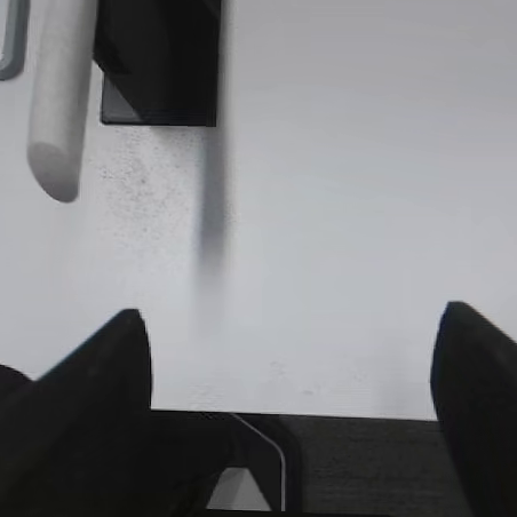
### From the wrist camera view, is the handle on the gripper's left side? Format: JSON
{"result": true}

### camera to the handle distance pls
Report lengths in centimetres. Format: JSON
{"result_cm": 23.5}

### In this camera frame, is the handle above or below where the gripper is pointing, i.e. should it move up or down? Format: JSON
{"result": "up"}

